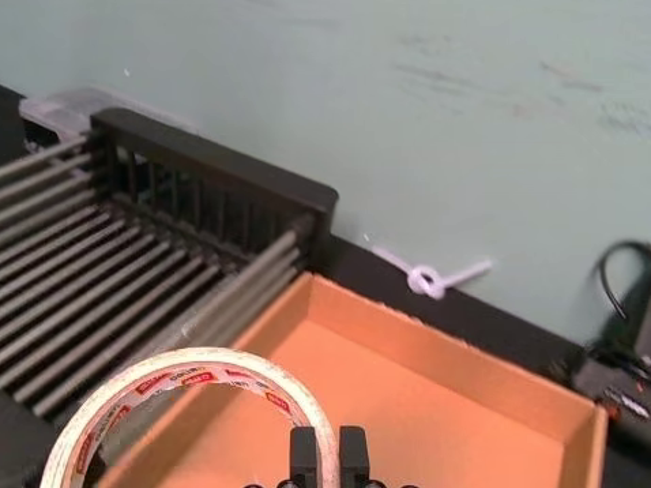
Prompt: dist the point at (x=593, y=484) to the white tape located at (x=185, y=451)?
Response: The estimated distance from the white tape located at (x=185, y=451) to the point at (x=593, y=484) is 21.2 cm.

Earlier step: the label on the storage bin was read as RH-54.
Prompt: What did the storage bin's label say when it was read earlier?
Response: The storage bin's label said RH-54.

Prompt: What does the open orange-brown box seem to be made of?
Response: Cardboard

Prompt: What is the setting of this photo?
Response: It looks like a dark work surface in front of a pale, scuffed wall or panel.

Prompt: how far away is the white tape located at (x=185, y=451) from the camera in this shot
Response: The scene depth at the white tape located at (x=185, y=451) is 28.5 cm.

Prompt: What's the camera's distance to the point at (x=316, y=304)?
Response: Along the camera's viewing axis, the point at (x=316, y=304) is 37.9 cm out.

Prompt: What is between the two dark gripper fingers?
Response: The edge of a roll of tape

